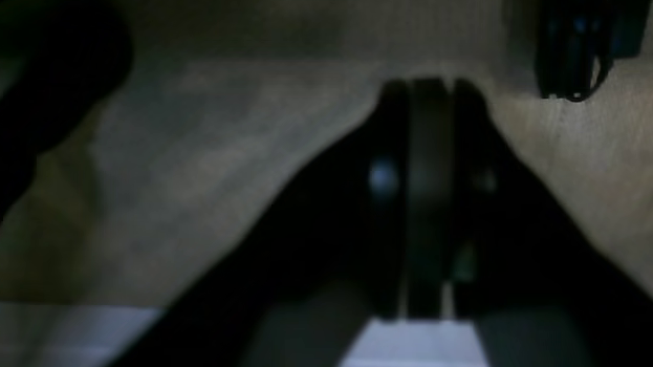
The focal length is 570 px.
* **nearest to cam (the spot at (351, 44)|the spot at (117, 182)):** the spot at (351, 44)
* **the spot at (311, 35) observed depth:** 682 mm
* **dist the spot at (604, 86) to the spot at (311, 35):** 365 mm
* **the spot at (78, 323) distance from the spot at (534, 64):** 912 mm
* **nearest pick (the spot at (534, 64), the spot at (78, 323)):** the spot at (534, 64)
* **depth at the spot at (604, 86):** 660 mm
* **range the spot at (597, 184) to the spot at (117, 182):** 720 mm
